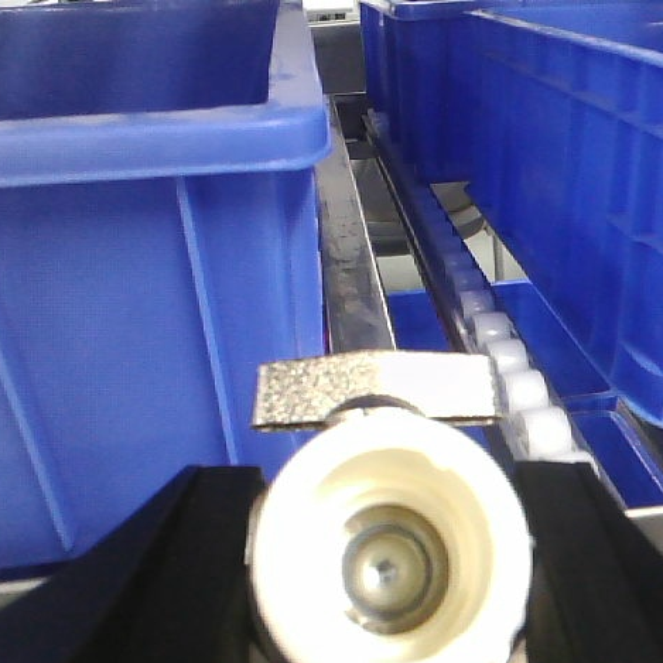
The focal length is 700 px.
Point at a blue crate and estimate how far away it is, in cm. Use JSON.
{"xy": [132, 147], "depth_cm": 20.4}
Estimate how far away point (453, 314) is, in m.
0.482
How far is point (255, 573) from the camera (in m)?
0.085
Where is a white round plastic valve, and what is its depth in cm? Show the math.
Position in the image: (389, 547)
Edges: (252, 543), (530, 543)
Size in pixels = 530 − 252 = 278 px
Actual size ≈ 3.4 cm
Distance from the camera = focal length × actual size ÷ size in pixels = 700 × 3.4 ÷ 278 = 8.6 cm
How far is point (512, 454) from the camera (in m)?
0.326
